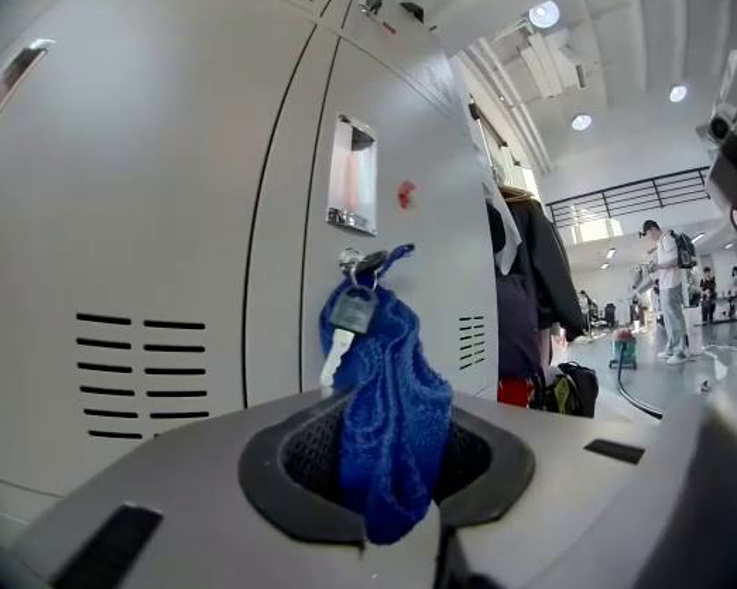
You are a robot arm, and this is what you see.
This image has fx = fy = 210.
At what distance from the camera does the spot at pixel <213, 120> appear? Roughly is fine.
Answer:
About 0.09m.
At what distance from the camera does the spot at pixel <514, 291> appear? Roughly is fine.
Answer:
About 0.61m.
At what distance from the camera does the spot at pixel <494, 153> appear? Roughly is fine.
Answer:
About 3.11m.
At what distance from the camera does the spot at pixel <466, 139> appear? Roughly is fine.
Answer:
About 0.31m.
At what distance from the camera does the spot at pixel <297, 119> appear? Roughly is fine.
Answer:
About 0.12m.
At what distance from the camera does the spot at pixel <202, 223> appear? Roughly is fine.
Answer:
About 0.09m.
